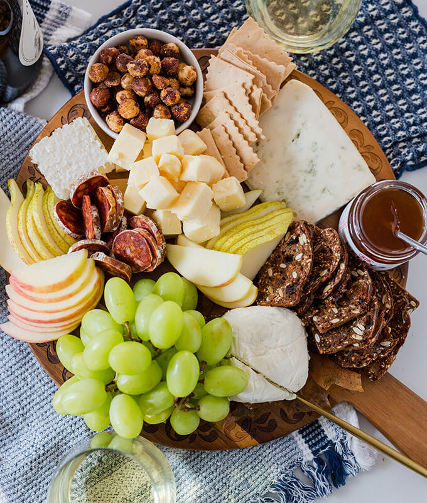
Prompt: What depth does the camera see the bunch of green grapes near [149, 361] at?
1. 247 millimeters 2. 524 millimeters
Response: 2

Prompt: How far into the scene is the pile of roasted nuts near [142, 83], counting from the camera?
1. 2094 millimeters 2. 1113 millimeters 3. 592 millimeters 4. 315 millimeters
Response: 3

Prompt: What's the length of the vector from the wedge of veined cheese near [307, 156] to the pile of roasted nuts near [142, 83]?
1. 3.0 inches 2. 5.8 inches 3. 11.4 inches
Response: 2

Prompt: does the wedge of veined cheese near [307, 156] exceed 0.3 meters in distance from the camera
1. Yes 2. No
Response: 1

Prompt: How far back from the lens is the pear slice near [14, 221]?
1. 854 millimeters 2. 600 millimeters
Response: 2

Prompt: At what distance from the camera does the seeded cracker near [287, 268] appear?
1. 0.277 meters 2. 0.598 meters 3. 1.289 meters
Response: 2

